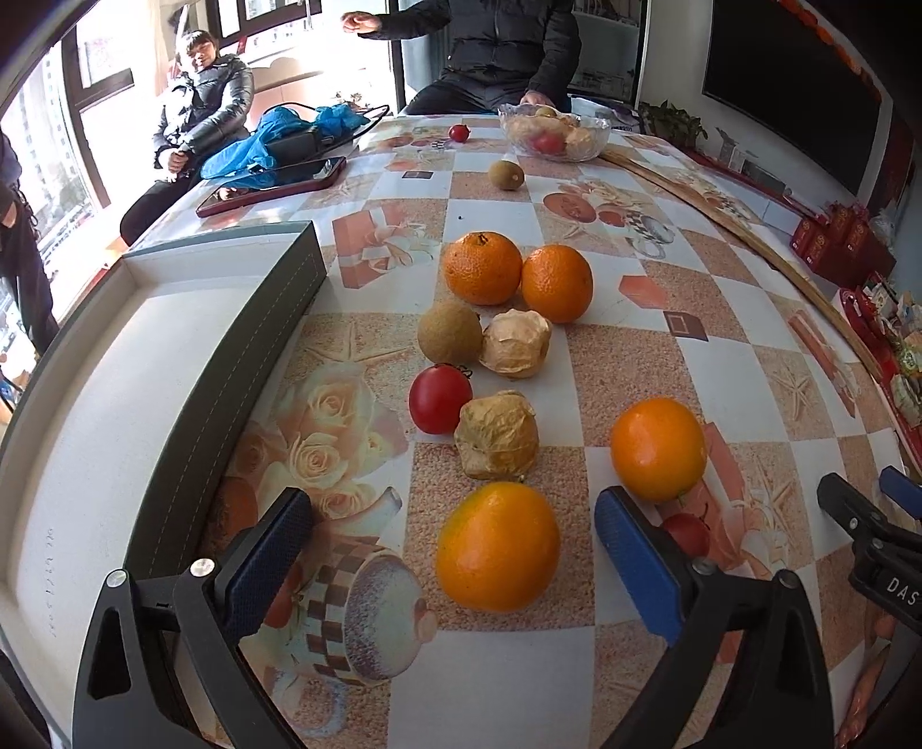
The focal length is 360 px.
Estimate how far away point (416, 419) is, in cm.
12.2
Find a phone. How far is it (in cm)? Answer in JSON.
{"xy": [271, 185], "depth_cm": 27.3}
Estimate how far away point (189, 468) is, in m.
0.096
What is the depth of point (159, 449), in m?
0.121
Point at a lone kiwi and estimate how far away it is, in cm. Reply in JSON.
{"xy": [506, 174], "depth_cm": 23.3}
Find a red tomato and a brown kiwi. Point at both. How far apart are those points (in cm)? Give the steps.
Red tomato: at (439, 399), depth ≈ 11.6 cm
Brown kiwi: at (450, 333), depth ≈ 13.3 cm
Gap in the image plane ≈ 2.5 cm
Depth gap = 13.3 - 11.6 = 1.7 cm
Total distance = √(gap in the image plane² + depth gap²) = √(2.5² + 1.7²) = 3.0 cm
